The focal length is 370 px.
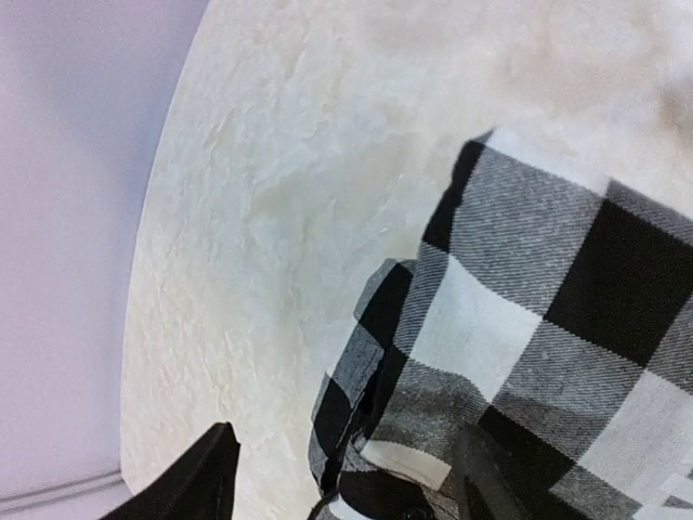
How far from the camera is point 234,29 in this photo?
0.976 ft

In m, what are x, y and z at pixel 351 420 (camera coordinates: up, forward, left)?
(-0.088, 0.181, -0.004)

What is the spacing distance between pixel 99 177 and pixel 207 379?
0.26m

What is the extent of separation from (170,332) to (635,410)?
1.234 ft

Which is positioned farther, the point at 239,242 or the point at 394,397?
the point at 239,242

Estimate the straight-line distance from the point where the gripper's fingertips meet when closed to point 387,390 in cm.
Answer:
4.3

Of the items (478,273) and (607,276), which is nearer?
(607,276)

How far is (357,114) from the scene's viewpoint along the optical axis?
0.710 ft

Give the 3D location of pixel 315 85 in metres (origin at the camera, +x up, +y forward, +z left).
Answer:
(0.117, 0.237, 0.020)

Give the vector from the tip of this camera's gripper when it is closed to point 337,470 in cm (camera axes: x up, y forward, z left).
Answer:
(-6.5, 8.6, 0.4)

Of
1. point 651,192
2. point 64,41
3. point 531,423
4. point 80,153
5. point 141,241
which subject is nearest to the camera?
point 531,423

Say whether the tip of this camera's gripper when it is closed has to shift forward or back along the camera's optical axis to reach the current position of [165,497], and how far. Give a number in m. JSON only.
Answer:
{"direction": "back", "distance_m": 0.037}

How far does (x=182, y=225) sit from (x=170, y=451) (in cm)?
26.7

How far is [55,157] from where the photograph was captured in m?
0.30

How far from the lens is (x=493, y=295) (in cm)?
10.7

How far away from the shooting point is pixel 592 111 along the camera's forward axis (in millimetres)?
139

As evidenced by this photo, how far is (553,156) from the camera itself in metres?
0.09

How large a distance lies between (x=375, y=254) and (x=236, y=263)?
12.4 cm

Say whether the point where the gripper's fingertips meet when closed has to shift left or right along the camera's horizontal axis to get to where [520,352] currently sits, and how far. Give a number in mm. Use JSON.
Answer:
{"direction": "right", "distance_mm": 55}

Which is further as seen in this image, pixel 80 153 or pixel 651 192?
pixel 80 153

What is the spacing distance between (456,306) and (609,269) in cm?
5.2

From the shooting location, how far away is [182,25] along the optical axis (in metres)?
0.34

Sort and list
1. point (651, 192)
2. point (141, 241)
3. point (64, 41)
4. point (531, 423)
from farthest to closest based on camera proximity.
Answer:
point (141, 241)
point (64, 41)
point (651, 192)
point (531, 423)

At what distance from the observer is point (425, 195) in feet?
0.63

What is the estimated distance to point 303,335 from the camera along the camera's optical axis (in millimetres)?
239

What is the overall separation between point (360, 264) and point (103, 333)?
411 mm

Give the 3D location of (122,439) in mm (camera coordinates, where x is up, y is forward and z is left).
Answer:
(-292, 461, 349)
